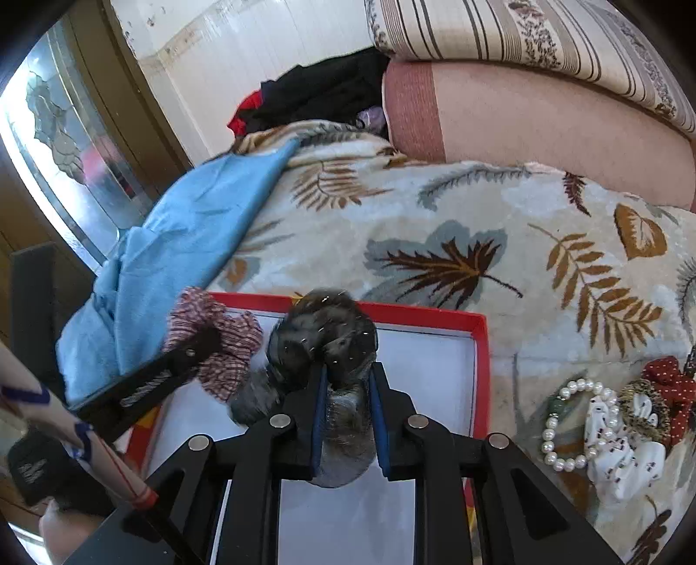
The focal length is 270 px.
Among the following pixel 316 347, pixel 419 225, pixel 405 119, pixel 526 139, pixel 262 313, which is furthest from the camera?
pixel 405 119

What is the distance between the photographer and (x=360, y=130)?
1.427 feet

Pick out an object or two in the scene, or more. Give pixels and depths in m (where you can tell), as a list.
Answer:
- plaid scrunchie [243, 336]: 0.207 m
- bristly brown scrunchie [644, 409]
- box [434, 357]: 0.180 m
- red dotted scrunchie [670, 387]
- leaf-patterned bedspread [479, 217]: 0.265 m
- pearl bracelet [560, 416]

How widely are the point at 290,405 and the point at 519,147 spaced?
0.485 metres

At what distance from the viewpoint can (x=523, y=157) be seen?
0.327m

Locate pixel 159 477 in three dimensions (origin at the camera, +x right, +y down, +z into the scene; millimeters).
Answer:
(-50, 48, 47)

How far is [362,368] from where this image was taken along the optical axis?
0.118m

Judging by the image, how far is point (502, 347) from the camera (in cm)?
17.5

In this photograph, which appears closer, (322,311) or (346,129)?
(322,311)

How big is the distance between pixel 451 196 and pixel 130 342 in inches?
17.25

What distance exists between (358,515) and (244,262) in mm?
291

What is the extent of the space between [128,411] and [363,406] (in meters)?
0.106

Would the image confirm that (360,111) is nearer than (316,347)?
No

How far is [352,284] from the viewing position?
0.825 ft

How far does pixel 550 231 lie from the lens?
226 mm

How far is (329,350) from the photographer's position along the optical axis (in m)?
0.114

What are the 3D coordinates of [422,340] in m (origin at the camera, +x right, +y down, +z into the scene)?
(0.058, 0.030, 0.189)

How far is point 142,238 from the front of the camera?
38.8cm
